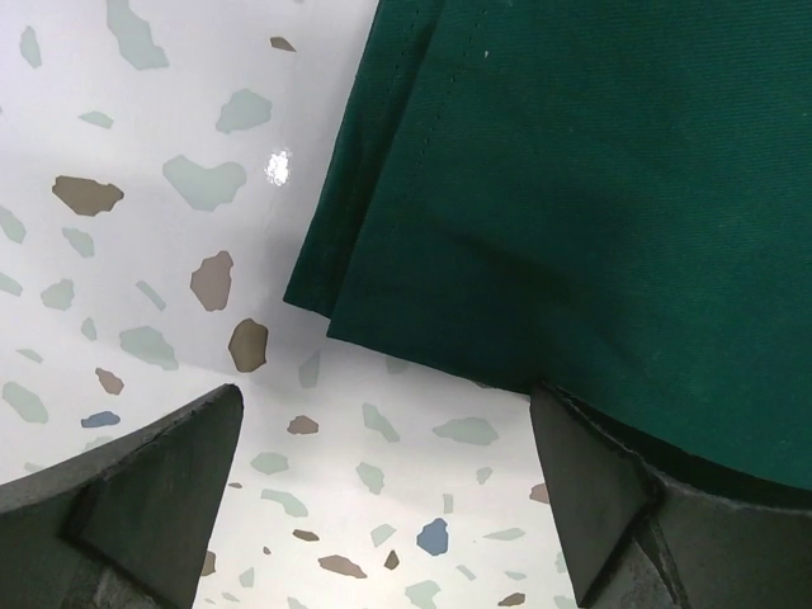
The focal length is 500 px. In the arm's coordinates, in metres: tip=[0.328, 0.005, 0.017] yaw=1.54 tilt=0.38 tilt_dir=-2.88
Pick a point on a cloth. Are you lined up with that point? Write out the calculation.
Cloth: at (567, 193)
Spot straight below the gripper: (390, 376)
Error right in the picture ~ 0.044 m
Error up in the picture ~ 0.061 m
Picture right, in the arm's axes = (cos(yaw), sin(yaw)) = (cos(1.54), sin(1.54)) = (0.031, 1.000)
Picture up, in the arm's axes = (-sin(yaw), cos(yaw)) = (-1.000, 0.031)
Move = error right * picture right + error up * picture up = 0.044 * (0.031, 1.000) + 0.061 * (-1.000, 0.031) = (-0.060, 0.046) m
Target = tip + move = (0.328, 0.005) + (-0.060, 0.046) = (0.268, 0.051) m
Distance to move = sqrt((-0.060)**2 + 0.046**2) = 0.076 m
Lined up (within 0.02 m)? 0.076 >= 0.02, so no
